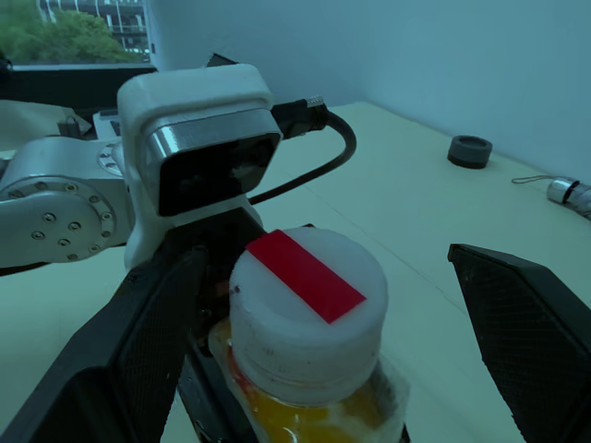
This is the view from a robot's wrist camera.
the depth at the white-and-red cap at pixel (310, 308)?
about 8.3 cm
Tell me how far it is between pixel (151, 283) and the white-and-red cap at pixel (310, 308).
about 3.5 cm
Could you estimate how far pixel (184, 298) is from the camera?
about 8.4 cm
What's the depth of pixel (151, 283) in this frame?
about 7.4 cm
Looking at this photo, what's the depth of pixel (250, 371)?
about 9.0 cm
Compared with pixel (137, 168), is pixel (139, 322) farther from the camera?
no
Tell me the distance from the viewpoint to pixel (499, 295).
about 8.0 cm
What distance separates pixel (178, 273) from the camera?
about 8.2 cm
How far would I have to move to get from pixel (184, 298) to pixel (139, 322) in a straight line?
about 2.0 cm
